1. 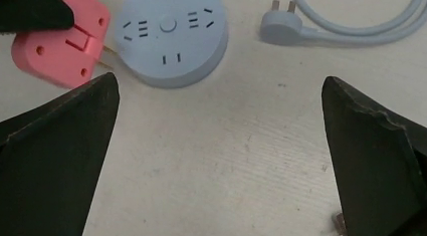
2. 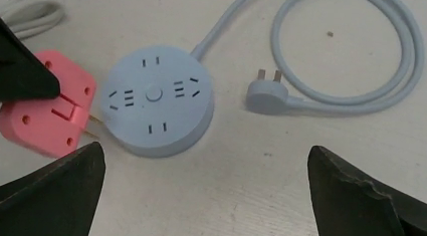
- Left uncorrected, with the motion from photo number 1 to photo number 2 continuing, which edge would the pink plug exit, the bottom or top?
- bottom
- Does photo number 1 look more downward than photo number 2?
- yes
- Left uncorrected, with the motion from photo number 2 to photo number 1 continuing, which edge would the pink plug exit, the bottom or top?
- top
